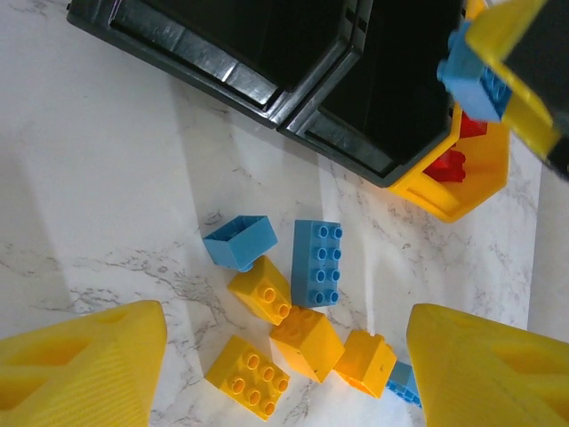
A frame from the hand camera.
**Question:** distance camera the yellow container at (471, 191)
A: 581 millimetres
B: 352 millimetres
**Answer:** B

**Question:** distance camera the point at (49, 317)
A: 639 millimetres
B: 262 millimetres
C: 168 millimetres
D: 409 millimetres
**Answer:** C

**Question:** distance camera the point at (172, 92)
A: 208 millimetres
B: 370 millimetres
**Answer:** A

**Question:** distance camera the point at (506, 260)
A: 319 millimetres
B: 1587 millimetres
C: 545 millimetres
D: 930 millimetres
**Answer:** C

